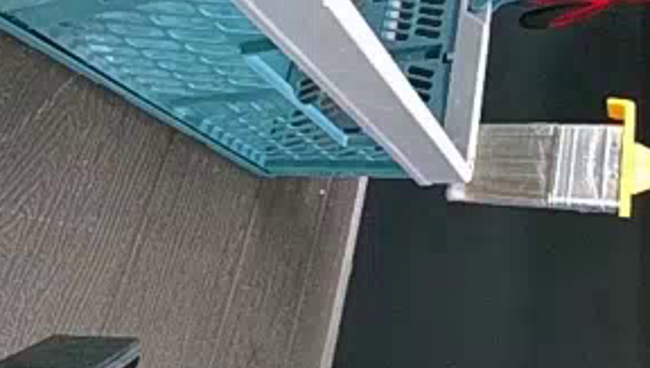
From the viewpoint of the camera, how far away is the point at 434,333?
0.40m

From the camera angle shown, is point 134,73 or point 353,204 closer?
point 134,73

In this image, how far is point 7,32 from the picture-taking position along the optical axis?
0.701ft

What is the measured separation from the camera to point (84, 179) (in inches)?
9.78

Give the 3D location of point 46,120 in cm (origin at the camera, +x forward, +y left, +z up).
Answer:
(23.2, 12.5, 2.9)

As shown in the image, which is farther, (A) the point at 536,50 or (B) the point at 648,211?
(A) the point at 536,50

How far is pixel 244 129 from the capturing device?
0.30m

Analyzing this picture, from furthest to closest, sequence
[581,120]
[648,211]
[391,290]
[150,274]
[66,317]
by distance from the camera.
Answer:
[391,290]
[581,120]
[648,211]
[150,274]
[66,317]

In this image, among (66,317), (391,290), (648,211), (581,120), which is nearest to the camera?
(66,317)

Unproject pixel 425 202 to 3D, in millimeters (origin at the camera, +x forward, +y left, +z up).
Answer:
(445, -93, -16)

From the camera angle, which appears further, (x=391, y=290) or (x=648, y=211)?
(x=391, y=290)

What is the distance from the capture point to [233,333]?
338 mm

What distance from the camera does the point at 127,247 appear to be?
269 millimetres

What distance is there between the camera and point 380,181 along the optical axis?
0.48 m

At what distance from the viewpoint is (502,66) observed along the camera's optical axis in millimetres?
436

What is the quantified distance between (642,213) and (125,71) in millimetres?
351

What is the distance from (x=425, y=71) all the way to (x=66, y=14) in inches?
8.19

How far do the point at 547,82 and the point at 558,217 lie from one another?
0.398 feet

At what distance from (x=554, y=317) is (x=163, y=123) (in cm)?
30.1

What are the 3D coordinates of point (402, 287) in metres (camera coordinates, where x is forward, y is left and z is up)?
(0.428, -0.069, -0.090)

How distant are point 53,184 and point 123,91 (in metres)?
0.06

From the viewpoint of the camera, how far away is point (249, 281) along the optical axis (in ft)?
1.15
